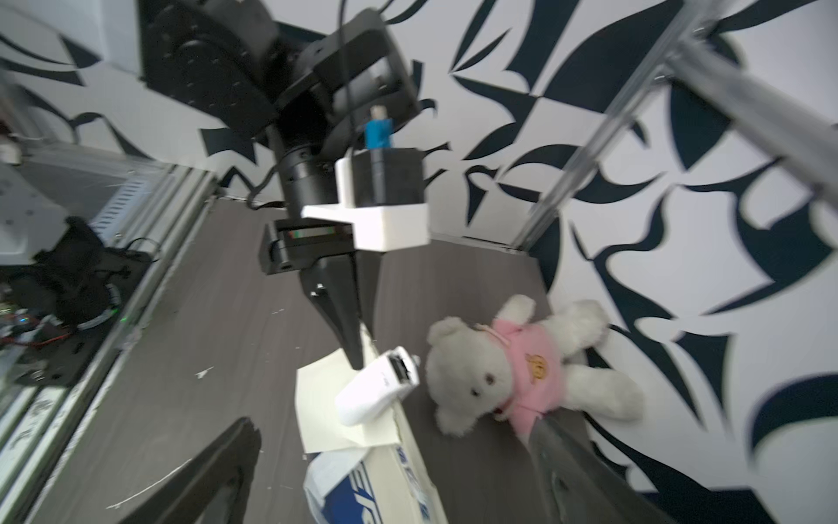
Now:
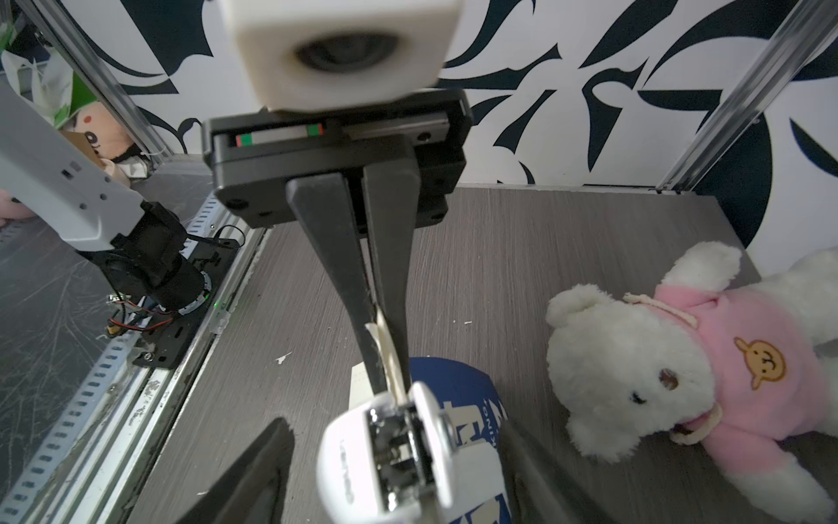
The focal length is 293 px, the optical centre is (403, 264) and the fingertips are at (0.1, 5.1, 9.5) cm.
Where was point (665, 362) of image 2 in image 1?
[490, 369]
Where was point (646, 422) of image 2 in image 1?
[479, 408]
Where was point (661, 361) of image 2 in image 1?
[488, 368]
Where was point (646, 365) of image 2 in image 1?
[480, 371]
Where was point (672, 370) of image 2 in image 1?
[491, 374]
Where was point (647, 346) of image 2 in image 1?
[482, 359]
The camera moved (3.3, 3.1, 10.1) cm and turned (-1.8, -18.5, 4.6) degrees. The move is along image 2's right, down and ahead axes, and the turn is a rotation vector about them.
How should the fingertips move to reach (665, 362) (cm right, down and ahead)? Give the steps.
In image 1: (490, 369)
Lens distortion: small
Without the rotation = (490, 369) rotated by (1.8, 18.5, -4.6) degrees = (616, 363)
Disparity in x = 616 − 665 = -49 px
Pixels from centre = 616 − 403 = 213 px
Depth = (focal length × move right − pixels from centre × move ahead) ÷ disparity = (293 × 3.3 − 213 × 10.1) ÷ (-49) = (966.9 − 2151.3) ÷ (-49) = -1184.4 ÷ (-49) = 24.2 cm
Right of the camera ≈ 21.7 cm
Down from the camera ≈ 7.5 cm
Offset = (right, down, depth) − fingertips = (21.7, 7.5, 24.2) − (0.1, 5.1, 9.5) = (21.6, 2.4, 14.7) cm
Between the fingers? no
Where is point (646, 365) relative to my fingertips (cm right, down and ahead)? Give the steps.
In image 1: (480, 371)
Lens distortion: small
Without the rotation = (480, 371) rotated by (1.8, 18.5, -4.6) degrees = (603, 365)
Disparity in x = 603 − 646 = -43 px
Pixels from centre = 603 − 403 = 200 px
Depth = (focal length × move right − pixels from centre × move ahead) ÷ disparity = (293 × 3.3 − 200 × 10.1) ÷ (-43) = (966.9 − 2020) ÷ (-43) = -1053.1 ÷ (-43) = 24.5 cm
Right of the camera ≈ 20.4 cm
Down from the camera ≈ 7.9 cm
Offset = (right, down, depth) − fingertips = (20.4, 7.9, 24.5) − (0.1, 5.1, 9.5) = (20.3, 2.8, 15.0) cm
Between the fingers? no
